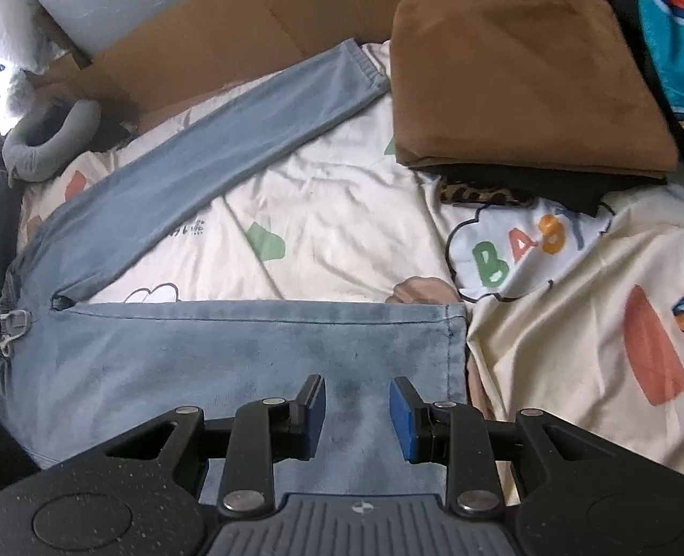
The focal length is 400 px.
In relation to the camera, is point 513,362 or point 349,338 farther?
point 349,338

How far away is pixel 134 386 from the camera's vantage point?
450 millimetres

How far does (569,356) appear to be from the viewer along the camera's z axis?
0.927 ft

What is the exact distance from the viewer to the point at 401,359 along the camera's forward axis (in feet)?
1.120

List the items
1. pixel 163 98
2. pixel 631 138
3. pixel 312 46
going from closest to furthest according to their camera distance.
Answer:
1. pixel 631 138
2. pixel 312 46
3. pixel 163 98

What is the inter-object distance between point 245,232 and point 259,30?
0.425 m

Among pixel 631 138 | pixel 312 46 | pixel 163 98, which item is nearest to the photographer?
pixel 631 138

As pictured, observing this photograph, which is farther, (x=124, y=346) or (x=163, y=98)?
(x=163, y=98)

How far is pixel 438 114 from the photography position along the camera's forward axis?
33.6 cm

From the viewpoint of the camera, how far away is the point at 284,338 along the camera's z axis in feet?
1.284

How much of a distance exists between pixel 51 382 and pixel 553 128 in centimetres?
77.7

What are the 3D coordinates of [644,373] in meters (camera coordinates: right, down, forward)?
(0.240, 0.075, 0.245)

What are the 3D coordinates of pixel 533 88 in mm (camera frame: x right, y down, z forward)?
(170, -175, 305)

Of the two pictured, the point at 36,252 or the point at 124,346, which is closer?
the point at 124,346

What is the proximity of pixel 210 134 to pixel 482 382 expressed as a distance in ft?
1.892

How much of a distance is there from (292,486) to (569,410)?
0.251 metres

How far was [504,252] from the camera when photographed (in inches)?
13.51

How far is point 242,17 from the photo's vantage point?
0.602 metres

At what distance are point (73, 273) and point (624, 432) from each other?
2.673 ft

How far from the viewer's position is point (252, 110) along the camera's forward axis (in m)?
0.613

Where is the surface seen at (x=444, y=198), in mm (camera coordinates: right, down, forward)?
(98, -77, 371)

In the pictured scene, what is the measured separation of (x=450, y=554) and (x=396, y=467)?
11.43 inches

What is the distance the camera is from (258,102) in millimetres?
618
